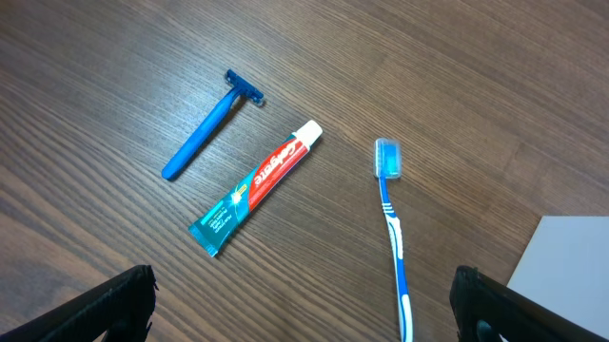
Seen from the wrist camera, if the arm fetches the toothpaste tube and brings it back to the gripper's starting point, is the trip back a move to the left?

No.

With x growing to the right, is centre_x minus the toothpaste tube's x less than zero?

No.

